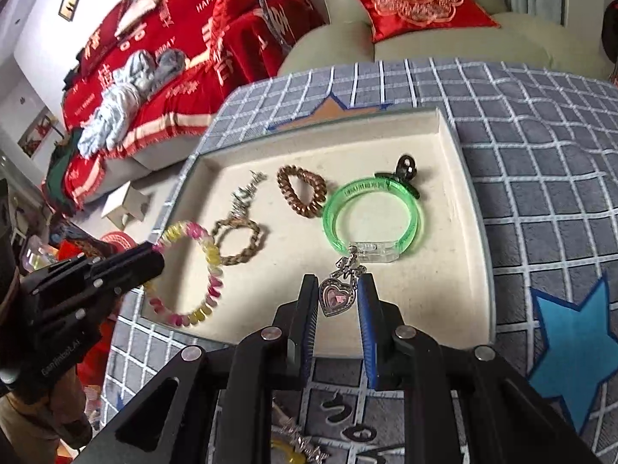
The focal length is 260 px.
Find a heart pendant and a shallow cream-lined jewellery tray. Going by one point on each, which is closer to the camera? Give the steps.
Heart pendant: at (337, 296), depth: about 12.7 cm
Shallow cream-lined jewellery tray: at (439, 283), depth: about 17.5 cm
Comparison: 12.7 < 17.5
Answer: heart pendant
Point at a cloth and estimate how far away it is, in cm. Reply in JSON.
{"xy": [122, 99], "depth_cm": 89.3}
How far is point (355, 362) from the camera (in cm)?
16.3
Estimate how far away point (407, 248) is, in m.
0.20
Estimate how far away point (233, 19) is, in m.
0.74
